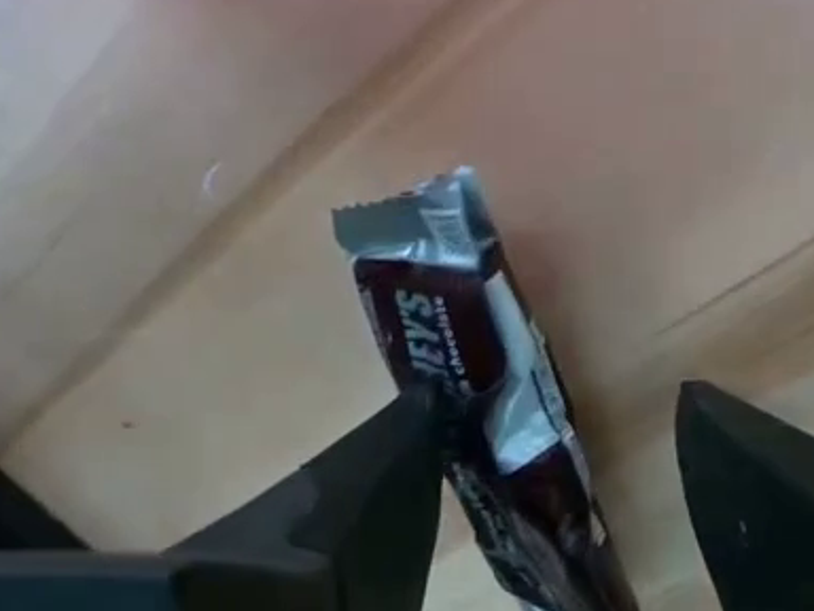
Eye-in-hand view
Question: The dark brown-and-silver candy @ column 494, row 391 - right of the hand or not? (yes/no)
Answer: no

